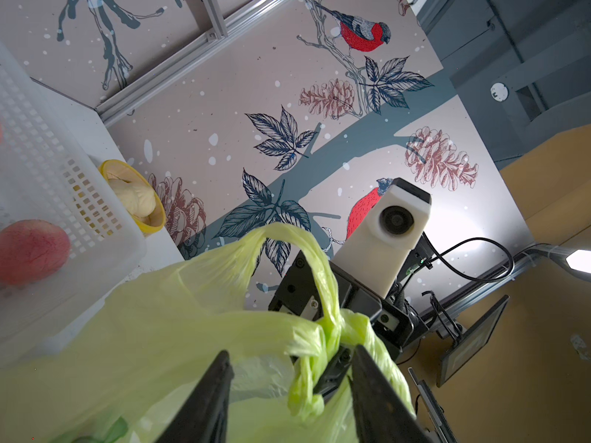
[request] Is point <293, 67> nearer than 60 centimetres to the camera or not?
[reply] No.
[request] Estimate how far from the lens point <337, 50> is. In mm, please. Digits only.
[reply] 745
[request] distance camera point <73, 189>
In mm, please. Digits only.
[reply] 347
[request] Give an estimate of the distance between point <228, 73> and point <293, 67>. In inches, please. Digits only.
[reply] 7.7
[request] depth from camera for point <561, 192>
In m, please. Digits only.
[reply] 0.996
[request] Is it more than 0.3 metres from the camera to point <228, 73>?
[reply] Yes.
